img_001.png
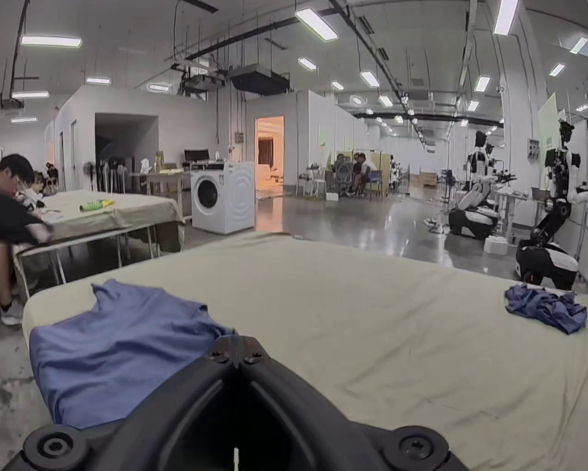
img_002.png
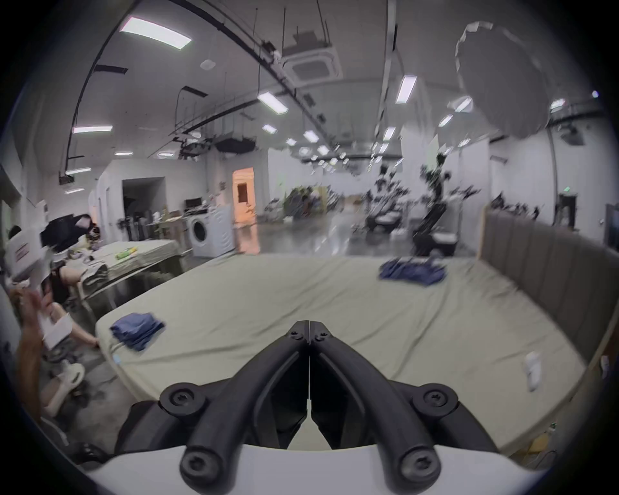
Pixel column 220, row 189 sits 22.9 feet from the camera.
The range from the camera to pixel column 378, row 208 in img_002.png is 13.1 feet.
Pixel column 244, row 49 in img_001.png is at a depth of 21.2 feet.
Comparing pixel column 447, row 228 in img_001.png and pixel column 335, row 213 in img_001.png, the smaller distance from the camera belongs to pixel column 447, row 228 in img_001.png.
